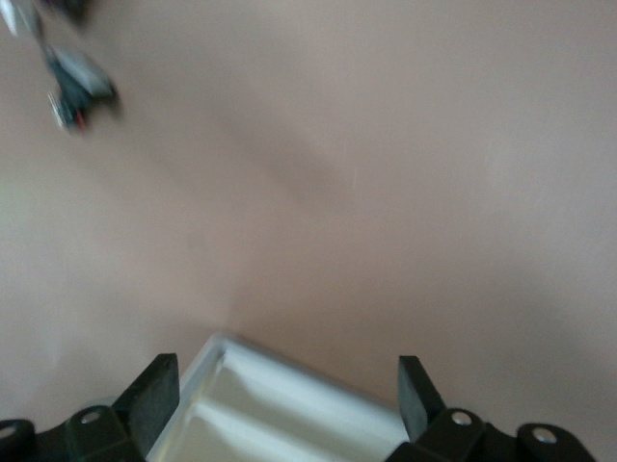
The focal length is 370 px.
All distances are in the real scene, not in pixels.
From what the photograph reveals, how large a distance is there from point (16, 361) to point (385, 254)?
50.8cm

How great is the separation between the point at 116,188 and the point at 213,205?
0.11m

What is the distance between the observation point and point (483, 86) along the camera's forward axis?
28.8 centimetres

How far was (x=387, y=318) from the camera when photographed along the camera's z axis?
36.4cm

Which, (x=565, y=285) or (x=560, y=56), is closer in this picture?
(x=560, y=56)

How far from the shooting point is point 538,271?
0.32 metres

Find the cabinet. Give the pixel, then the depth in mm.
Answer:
[289,423], 386 mm

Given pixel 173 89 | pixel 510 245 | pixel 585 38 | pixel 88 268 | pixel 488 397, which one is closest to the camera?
pixel 585 38

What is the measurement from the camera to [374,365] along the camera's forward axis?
383mm

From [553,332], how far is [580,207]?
0.380 ft

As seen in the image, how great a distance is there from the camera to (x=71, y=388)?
0.49 metres

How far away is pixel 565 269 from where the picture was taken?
0.32m

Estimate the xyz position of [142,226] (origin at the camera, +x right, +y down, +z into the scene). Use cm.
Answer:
(-17.8, -0.9, 39.1)

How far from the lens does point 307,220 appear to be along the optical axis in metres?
0.35

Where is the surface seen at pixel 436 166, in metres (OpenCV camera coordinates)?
(0.105, -0.058, 0.313)

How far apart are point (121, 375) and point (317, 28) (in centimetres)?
45.0

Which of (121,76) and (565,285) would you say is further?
(121,76)

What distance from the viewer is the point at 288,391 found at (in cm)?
38.3
